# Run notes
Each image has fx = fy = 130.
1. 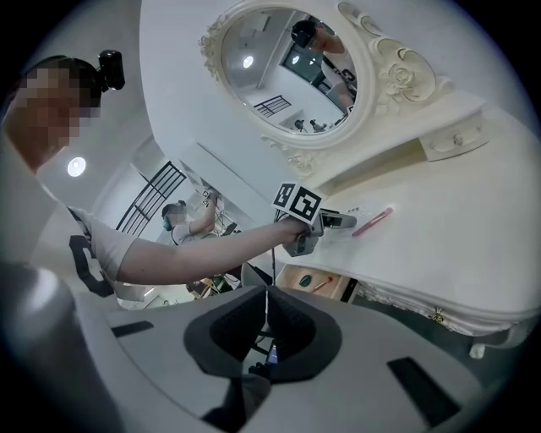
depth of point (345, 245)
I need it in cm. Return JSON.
{"result_cm": 28.0}

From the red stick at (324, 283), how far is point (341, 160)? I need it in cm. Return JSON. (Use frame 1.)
{"result_cm": 46.3}

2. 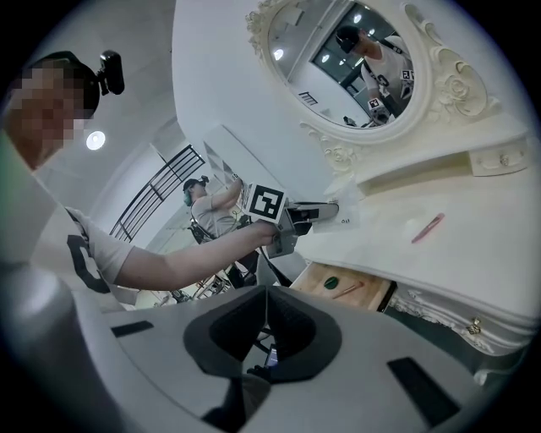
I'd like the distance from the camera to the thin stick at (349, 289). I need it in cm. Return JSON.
{"result_cm": 35.8}

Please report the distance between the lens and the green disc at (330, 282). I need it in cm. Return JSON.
{"result_cm": 43.6}

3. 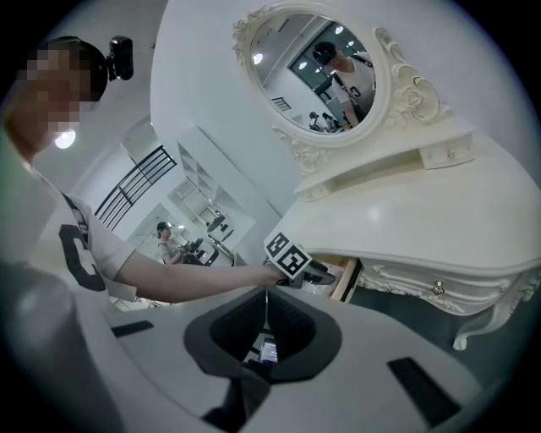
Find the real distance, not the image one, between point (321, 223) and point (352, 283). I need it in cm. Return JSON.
{"result_cm": 22.7}

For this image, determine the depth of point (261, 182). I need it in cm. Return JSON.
{"result_cm": 112.1}

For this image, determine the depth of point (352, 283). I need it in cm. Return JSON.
{"result_cm": 30.4}

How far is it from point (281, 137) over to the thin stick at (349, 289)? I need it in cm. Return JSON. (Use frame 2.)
{"result_cm": 86.9}

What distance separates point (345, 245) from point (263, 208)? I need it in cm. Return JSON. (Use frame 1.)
{"result_cm": 105.0}

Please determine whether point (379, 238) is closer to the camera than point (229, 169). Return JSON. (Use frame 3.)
{"result": true}

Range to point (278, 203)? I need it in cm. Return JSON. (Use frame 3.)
{"result_cm": 120.3}

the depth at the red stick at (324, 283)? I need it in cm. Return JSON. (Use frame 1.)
{"result_cm": 41.3}

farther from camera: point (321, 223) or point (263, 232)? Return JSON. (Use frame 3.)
{"result": "point (263, 232)"}

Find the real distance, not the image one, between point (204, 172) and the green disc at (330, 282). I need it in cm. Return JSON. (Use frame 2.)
{"result_cm": 357.2}

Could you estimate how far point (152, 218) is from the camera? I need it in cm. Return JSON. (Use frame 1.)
{"result_cm": 268.4}

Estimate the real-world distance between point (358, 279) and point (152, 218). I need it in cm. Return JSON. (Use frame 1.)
{"result_cm": 406.1}

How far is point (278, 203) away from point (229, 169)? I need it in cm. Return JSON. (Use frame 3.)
{"result_cm": 58.2}

